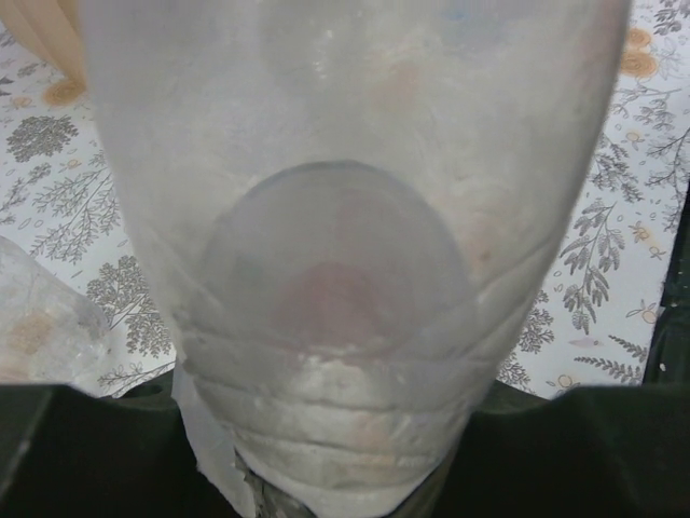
[request] Which of the two, pixel (63, 263) or pixel (23, 31), is further from the camera? Format: JSON
[reply] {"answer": "pixel (23, 31)"}
[request] Estimate the real-world distance between pixel (63, 263) and pixel (139, 325). (Unit: millimetres) Format: JSON
[reply] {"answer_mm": 84}
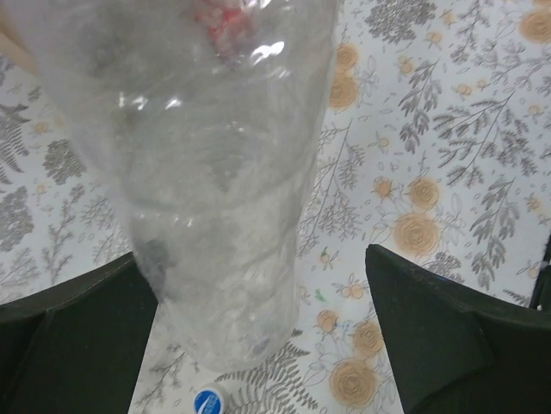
[request] Which of the two, pixel (309, 244) or pixel (393, 269), is further from the camera? Format: JSON
[reply] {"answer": "pixel (309, 244)"}
[request] Estimate the real-world distance between pixel (359, 70) and pixel (393, 269). (Unit: millimetres) Format: JSON
[reply] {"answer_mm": 306}
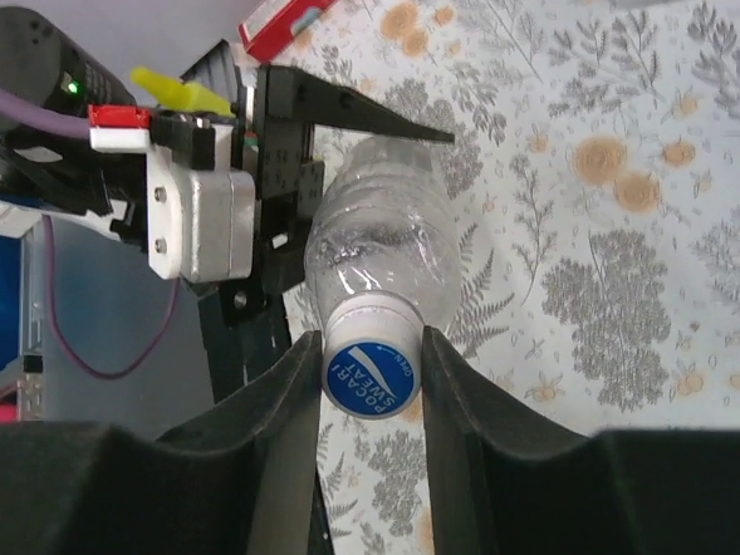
[request] Which of the two, pixel (260, 21) or pixel (439, 376), is further from the camera? Format: JSON
[reply] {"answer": "pixel (260, 21)"}
[request] Estimate the real-world distance between pixel (715, 47) and pixel (450, 470). (Unit: millimetres) Format: JSON
[reply] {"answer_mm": 414}
